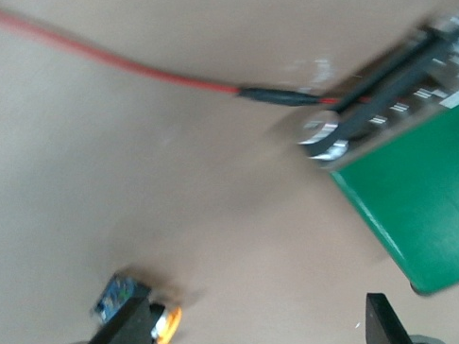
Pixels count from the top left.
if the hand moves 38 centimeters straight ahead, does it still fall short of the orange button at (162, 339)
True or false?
false

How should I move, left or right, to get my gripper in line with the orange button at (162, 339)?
left

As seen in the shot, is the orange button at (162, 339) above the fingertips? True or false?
false

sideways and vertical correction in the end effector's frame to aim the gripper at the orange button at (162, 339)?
left by 11.0 centimeters and down by 12.9 centimeters

